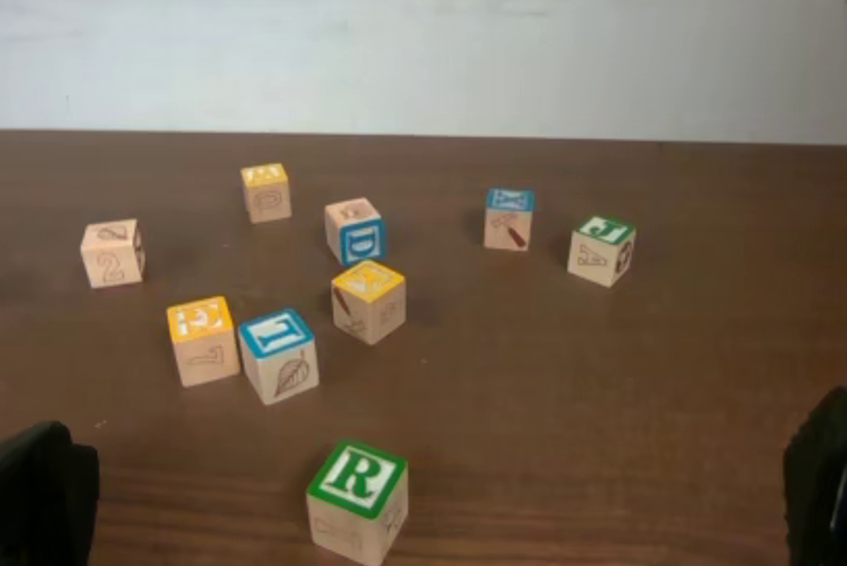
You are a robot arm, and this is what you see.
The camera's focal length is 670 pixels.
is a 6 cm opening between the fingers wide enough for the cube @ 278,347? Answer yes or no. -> yes
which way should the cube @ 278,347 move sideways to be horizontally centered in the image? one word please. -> right
